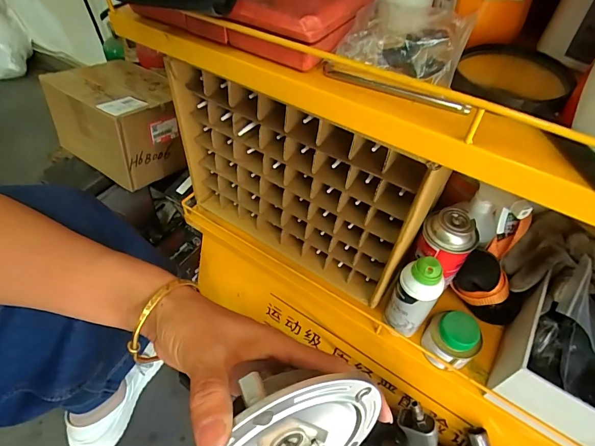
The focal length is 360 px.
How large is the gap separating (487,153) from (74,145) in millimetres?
819

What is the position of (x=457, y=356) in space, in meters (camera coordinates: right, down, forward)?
(0.205, 0.170, 0.461)

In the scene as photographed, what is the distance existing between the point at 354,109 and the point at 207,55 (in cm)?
15.9

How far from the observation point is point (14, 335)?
30.9 cm

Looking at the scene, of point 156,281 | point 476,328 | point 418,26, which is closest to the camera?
point 156,281

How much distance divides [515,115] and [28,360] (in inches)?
18.08

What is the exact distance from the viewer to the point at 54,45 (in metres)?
1.331

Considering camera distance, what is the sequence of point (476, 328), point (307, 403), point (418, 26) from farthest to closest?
point (476, 328) > point (418, 26) > point (307, 403)

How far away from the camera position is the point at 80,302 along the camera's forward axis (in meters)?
0.243

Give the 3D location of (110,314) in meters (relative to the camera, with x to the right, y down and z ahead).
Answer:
(-0.127, 0.062, 0.245)

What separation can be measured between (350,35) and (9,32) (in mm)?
1600

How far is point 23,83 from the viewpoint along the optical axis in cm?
135.2

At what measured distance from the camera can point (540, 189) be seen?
24.3cm

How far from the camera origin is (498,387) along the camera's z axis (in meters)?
0.442

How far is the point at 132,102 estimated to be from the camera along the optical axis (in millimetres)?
685

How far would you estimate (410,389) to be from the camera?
0.602 m

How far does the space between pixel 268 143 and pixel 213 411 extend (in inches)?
15.03

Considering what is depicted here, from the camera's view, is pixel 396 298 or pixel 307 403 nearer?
pixel 307 403

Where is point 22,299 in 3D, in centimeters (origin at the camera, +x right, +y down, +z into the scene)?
(-19.1, 5.3, 25.0)

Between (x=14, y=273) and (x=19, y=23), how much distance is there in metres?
1.619

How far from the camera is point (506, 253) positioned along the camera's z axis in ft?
1.712

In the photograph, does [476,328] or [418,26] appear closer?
[418,26]
